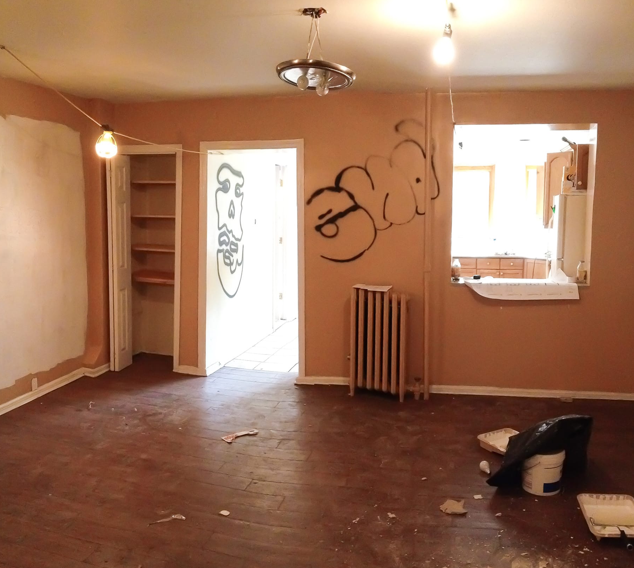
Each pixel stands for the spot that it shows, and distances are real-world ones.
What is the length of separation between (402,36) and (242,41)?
871mm

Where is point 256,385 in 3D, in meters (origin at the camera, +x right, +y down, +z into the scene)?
(-0.50, 0.84, 4.36)

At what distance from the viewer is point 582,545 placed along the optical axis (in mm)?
2273

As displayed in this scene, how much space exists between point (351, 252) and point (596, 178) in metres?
1.92

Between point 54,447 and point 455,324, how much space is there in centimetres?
294

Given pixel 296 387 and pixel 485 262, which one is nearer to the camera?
pixel 296 387

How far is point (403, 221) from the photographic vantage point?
13.7 feet

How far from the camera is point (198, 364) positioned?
15.1 feet

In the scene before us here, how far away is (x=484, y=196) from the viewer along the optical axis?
7.12m

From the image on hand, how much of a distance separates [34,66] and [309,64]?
219cm

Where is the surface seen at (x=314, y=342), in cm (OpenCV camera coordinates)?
(-2, 48, 438)

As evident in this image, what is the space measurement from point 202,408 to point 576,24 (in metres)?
3.26

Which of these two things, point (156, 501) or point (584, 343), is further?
point (584, 343)

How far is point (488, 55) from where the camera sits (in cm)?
312

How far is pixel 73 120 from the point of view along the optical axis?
428cm

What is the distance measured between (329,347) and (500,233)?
3.78 metres

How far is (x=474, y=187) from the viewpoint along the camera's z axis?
7132 millimetres

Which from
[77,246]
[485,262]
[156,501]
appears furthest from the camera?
[485,262]

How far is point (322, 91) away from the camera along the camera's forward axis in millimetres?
2494

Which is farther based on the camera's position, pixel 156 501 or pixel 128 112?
pixel 128 112

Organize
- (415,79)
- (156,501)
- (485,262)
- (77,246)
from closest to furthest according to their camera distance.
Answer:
(156,501) < (415,79) < (77,246) < (485,262)

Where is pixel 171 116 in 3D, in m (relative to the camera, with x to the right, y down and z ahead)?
(-1.22, -1.40, 4.48)

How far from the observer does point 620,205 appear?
3976mm
